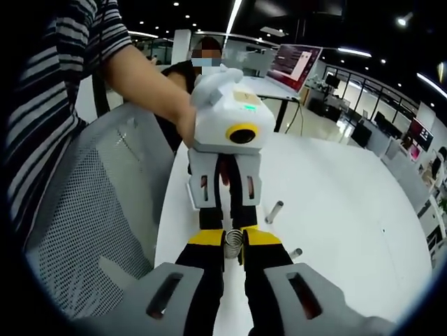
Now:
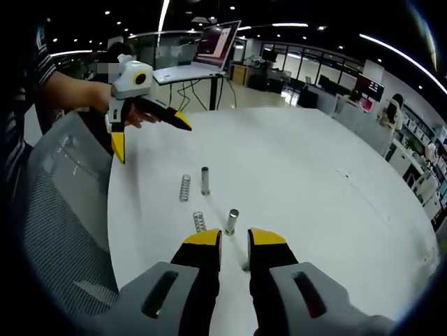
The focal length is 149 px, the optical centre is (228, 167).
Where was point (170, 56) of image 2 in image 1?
[235, 59]
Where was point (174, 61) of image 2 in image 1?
[238, 65]
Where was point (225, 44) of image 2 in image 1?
[304, 69]
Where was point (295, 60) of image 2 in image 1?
[355, 90]
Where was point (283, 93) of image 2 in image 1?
[338, 122]
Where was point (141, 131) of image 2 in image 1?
hidden
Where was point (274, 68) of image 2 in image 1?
[335, 95]
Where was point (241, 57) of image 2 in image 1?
hidden
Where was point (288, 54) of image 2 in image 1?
[350, 83]
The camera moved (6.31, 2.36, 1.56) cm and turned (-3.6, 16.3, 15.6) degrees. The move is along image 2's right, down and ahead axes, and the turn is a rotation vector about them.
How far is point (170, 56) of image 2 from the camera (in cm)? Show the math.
In image 1: (235, 59)
Lens distortion: too large to triangulate
Depth ≈ 359.9 cm
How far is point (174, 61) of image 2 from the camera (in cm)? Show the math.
In image 1: (238, 65)
Lens distortion: too large to triangulate
Depth ≈ 373.4 cm
